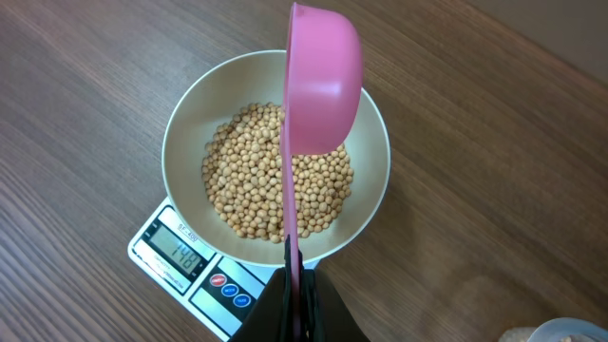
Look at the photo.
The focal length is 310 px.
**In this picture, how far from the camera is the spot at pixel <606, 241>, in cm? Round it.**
32 centimetres

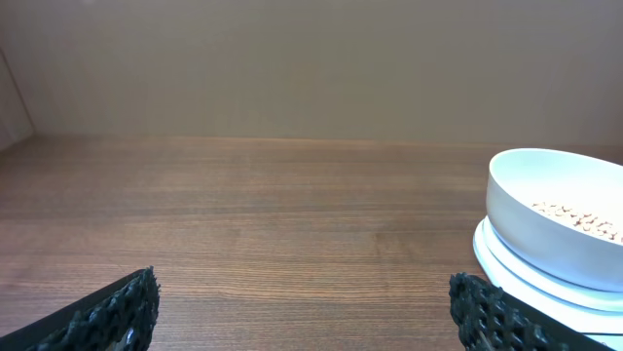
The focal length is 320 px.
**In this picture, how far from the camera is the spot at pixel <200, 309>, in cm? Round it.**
28 centimetres

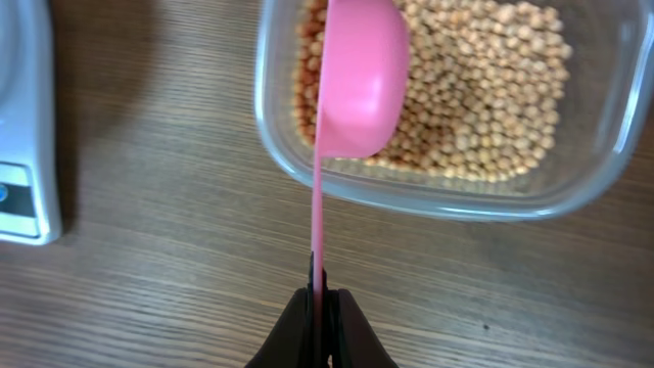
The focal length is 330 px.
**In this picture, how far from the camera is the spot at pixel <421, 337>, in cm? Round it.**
23 centimetres

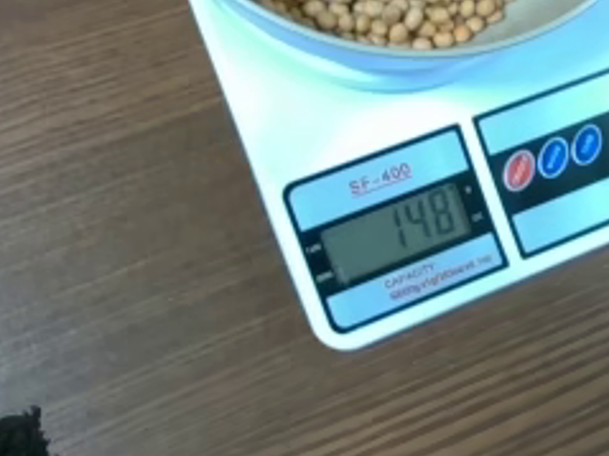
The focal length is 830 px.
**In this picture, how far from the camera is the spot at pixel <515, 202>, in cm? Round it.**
30 centimetres

